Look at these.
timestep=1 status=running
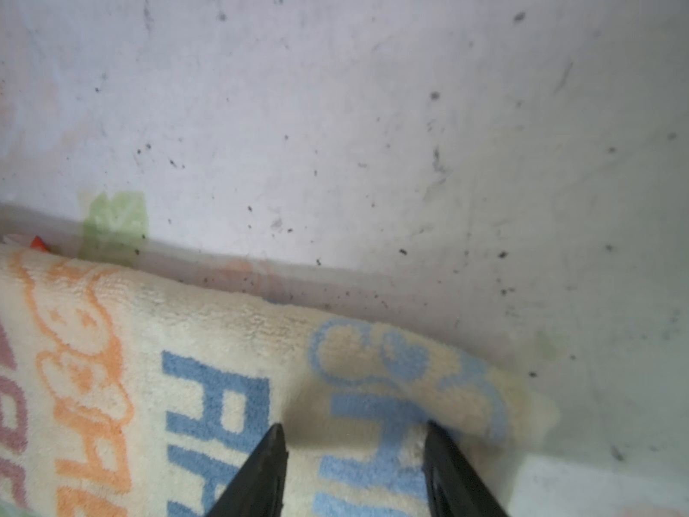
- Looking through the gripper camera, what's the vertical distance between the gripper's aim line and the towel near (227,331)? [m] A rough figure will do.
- up 0.03 m
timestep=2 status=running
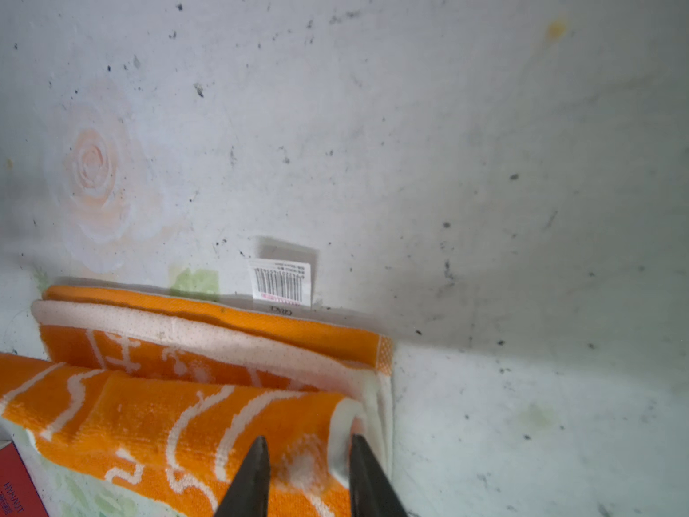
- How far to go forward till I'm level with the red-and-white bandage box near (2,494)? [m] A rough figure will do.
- approximately 0.13 m
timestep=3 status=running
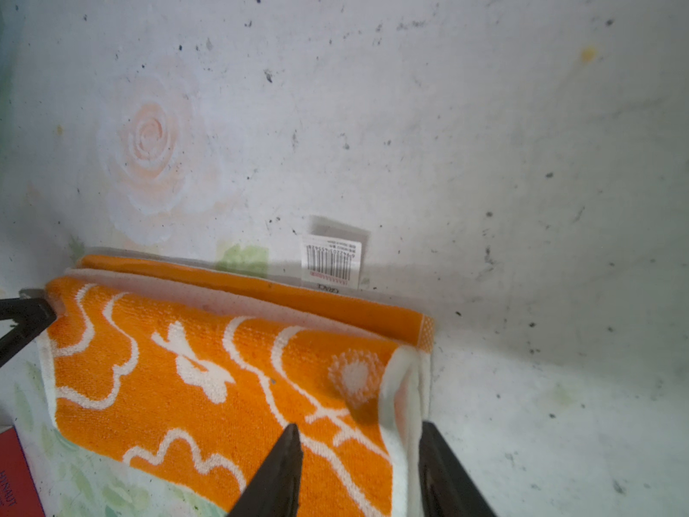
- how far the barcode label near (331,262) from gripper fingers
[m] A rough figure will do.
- approximately 0.07 m
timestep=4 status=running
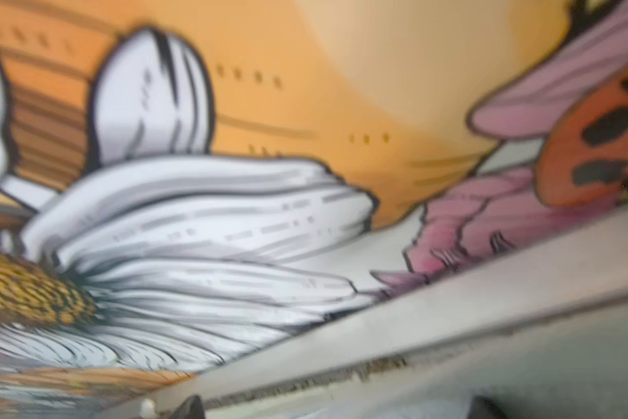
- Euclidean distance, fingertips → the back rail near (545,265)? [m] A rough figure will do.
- approximately 0.08 m
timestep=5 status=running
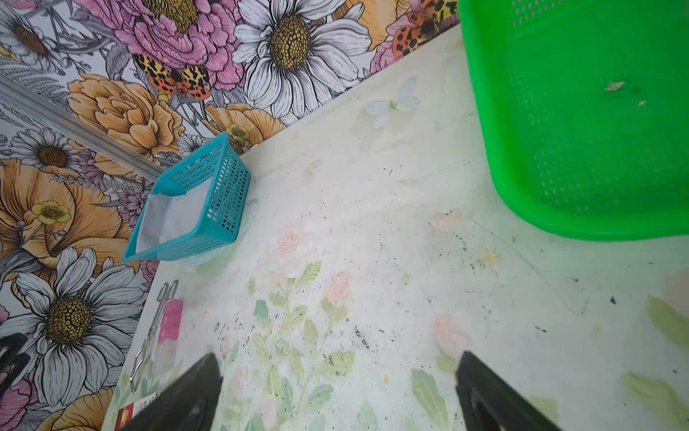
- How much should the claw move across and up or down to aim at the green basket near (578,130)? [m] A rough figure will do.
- right 0.27 m, then up 0.06 m
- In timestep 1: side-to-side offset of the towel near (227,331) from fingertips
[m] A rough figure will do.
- left 0.04 m
